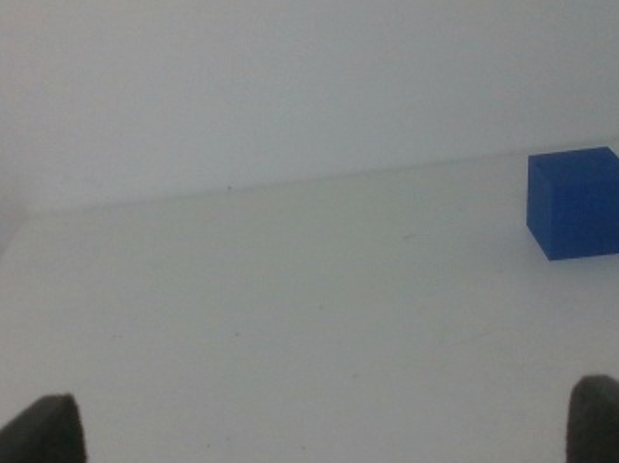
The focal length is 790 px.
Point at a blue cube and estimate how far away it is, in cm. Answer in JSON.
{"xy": [581, 207], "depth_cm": 47.7}
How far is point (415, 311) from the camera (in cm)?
46.8
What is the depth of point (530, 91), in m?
0.634
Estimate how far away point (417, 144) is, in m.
0.650
